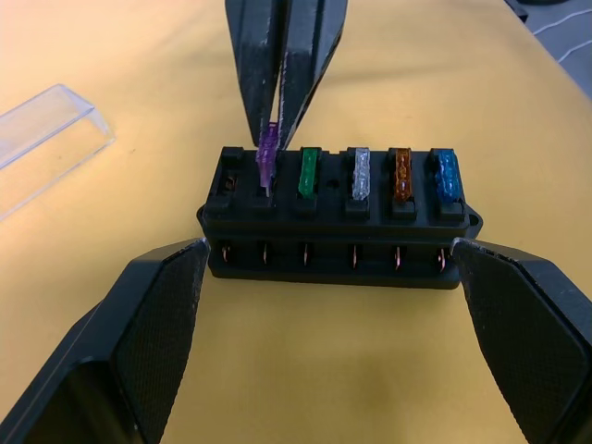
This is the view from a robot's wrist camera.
(1) Who's farther from the camera here, point (433, 241) or point (356, 119)?
A. point (356, 119) B. point (433, 241)
Solution: A. point (356, 119)
(2) Straight-line distance, point (356, 119) to point (143, 156)?
A. 7.3 centimeters B. 11.0 centimeters C. 4.9 centimeters
Solution: B. 11.0 centimeters
(3) How far off is point (251, 209) from point (433, 241)?
A. 6.1 centimeters B. 3.4 centimeters
Solution: A. 6.1 centimeters
(4) Point (251, 209) closer than point (143, 156)?
A. Yes B. No
Solution: A. Yes
(5) How far away from the viewer does point (469, 13) sit?
A. 52.6 centimeters B. 24.0 centimeters
Solution: B. 24.0 centimeters
